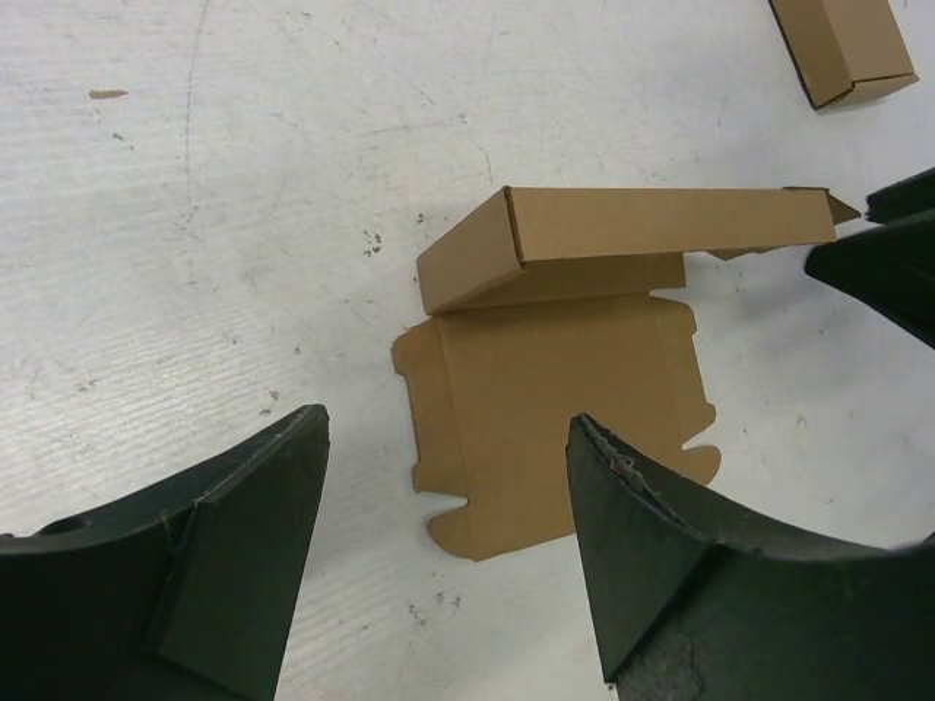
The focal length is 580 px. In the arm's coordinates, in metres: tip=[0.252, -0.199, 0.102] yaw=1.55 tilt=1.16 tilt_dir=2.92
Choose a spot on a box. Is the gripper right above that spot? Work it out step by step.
Box: pixel (845, 44)
Going straight down, the gripper lands at: (362, 446)
Gap right in the picture ~ 0.290 m
Gap up in the picture ~ 0.264 m
Picture right, in the arm's axes = (cos(yaw), sin(yaw)) = (cos(1.55), sin(1.55)) = (0.021, 1.000)
Picture up, in the arm's axes = (-sin(yaw), cos(yaw)) = (-1.000, 0.021)
Move = gap right * picture right + gap up * picture up = 0.290 * (0.021, 1.000) + 0.264 * (-1.000, 0.021) = (-0.258, 0.296) m
Goal = tip + move = (0.252, -0.199) + (-0.258, 0.296) = (-0.006, 0.097) m
Length of the move = sqrt((-0.258)**2 + 0.296**2) = 0.393 m
Lined up (within 0.02 m)? 0.393 >= 0.02, so no
